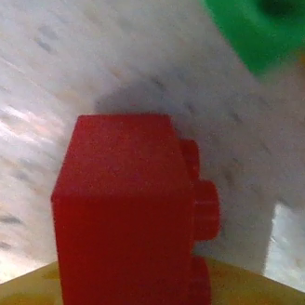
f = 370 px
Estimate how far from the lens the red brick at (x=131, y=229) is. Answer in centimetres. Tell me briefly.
In this image, the depth of the red brick at (x=131, y=229) is roughly 5.1 cm.
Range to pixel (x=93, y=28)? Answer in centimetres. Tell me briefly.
Pixel (x=93, y=28) has a depth from the camera of 7.1 cm.
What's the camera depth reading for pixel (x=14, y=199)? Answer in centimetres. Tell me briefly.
From the lens, pixel (x=14, y=199) is about 9.0 cm away.
